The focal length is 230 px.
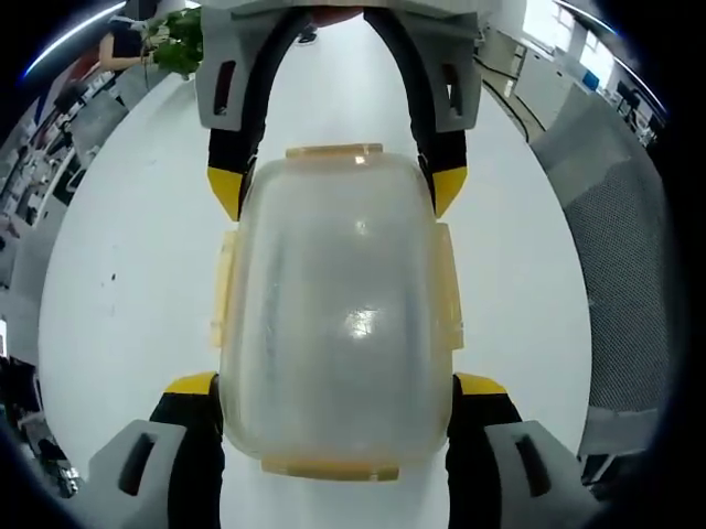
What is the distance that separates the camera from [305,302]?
13.1cm

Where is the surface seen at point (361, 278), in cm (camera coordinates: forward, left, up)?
(13.4, -0.9, -0.6)

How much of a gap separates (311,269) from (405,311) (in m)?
0.06

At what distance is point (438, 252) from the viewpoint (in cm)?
13.2

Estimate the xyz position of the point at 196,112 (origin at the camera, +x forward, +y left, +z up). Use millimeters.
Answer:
(308, 287, 299)

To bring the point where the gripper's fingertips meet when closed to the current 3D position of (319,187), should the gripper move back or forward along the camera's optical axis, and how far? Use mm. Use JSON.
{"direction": "forward", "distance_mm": 26}

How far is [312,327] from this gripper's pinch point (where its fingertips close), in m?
0.02

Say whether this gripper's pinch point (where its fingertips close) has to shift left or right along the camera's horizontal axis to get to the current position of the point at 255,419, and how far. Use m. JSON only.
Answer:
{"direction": "left", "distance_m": 0.047}

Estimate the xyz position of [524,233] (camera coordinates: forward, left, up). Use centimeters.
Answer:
(18.3, -18.1, 3.5)

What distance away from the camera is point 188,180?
9.24 inches

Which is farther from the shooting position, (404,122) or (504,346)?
(404,122)

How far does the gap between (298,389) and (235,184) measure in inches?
4.60

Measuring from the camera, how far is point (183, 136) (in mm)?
281

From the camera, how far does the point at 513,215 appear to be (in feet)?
0.62

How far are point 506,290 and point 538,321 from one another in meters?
0.05

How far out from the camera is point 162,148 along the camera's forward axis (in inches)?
11.05

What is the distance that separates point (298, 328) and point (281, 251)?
0.05 m

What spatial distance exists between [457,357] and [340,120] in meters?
0.28

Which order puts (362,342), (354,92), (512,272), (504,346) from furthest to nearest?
(354,92) → (512,272) → (504,346) → (362,342)

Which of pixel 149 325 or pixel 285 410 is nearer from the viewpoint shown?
pixel 285 410

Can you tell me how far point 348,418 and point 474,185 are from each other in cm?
23.4

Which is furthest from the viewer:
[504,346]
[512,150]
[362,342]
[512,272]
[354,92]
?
[354,92]

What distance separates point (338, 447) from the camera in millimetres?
95

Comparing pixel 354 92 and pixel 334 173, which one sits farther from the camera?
pixel 354 92

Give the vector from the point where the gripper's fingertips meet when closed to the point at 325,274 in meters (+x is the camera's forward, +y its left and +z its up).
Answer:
(0.012, 0.009, 0.046)

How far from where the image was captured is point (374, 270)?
0.14m

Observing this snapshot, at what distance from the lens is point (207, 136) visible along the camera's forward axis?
10.50 inches
